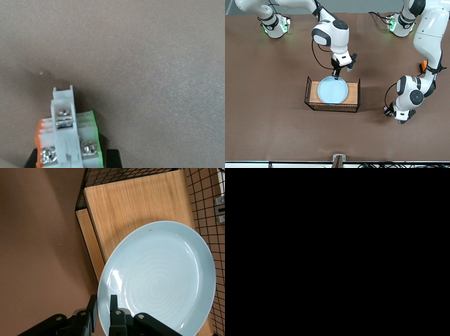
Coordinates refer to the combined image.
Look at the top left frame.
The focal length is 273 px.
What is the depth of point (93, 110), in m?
0.16
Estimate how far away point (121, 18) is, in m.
0.15
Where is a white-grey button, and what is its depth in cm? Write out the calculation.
Location: (69, 146)
Opposite edges: (37, 165), (102, 152)
Apparent size = √((102 - 37)² + (165 - 152)²) = 66 px
Real size ≈ 3.1 cm
Distance from the camera = focal length · real size / apparent size = 273 · 3.1 / 66 = 12.8 cm
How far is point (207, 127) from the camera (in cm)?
16.5
